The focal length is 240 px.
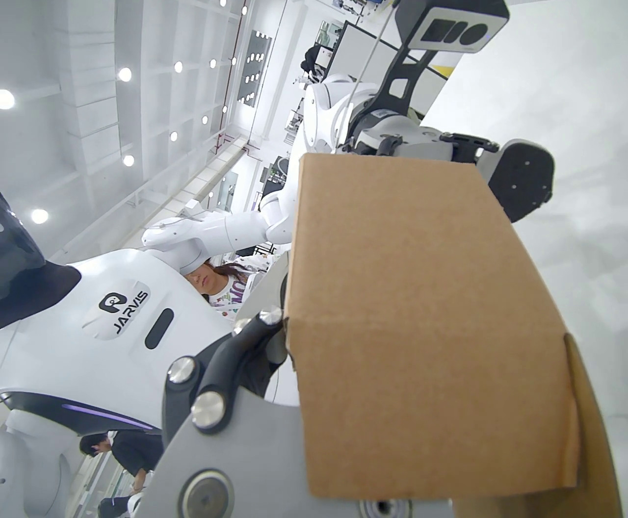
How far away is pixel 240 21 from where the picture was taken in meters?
5.304

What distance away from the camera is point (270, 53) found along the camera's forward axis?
5.369 metres

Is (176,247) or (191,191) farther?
(191,191)

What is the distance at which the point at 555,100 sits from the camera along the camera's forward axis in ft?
0.851

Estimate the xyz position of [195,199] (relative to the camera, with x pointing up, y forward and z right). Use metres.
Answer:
(1.088, 5.746, -2.861)

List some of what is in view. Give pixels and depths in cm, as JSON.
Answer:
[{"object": "carton", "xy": [408, 318], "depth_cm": 5.9}]

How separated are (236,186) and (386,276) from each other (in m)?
6.482

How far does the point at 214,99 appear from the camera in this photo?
229.76 inches

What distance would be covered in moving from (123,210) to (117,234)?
50.1 centimetres

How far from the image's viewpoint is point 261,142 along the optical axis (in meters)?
6.342

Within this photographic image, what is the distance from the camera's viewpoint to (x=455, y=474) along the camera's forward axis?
46 millimetres

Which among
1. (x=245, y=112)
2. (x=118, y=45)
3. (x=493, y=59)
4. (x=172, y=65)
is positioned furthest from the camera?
(x=245, y=112)

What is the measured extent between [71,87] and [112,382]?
5.017 m

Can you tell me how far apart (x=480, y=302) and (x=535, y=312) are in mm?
16

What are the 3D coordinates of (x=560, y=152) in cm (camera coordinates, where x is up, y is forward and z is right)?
(10.3, 24.2, 28.3)

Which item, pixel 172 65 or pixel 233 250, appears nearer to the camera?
pixel 233 250

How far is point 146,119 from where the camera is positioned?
4.323 meters

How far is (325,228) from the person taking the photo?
0.247ft
